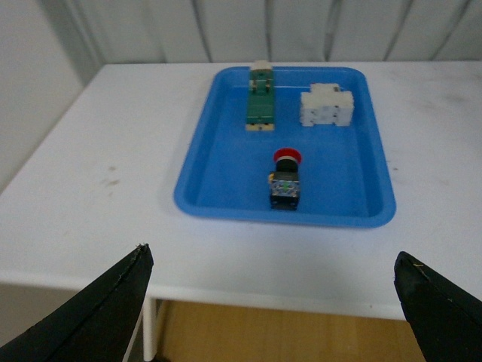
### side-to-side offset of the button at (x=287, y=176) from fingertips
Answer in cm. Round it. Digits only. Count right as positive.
+5

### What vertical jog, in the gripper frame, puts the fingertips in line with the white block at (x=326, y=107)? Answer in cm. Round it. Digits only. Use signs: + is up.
-6

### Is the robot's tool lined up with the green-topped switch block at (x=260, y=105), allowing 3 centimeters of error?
Nope

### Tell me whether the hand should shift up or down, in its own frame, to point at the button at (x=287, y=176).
down

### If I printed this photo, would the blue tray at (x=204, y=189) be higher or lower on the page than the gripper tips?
Higher

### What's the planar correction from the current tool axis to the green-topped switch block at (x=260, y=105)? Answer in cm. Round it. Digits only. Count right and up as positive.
(+2, -6)

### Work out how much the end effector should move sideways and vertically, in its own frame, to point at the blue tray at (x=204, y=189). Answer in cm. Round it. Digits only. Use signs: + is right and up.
(-6, -15)

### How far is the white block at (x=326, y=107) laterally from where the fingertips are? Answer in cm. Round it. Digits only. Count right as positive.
+12

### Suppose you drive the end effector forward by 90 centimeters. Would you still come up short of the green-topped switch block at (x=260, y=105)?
Nope

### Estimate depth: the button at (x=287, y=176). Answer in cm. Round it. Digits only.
38

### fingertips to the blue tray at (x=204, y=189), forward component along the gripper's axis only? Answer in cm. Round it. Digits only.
28

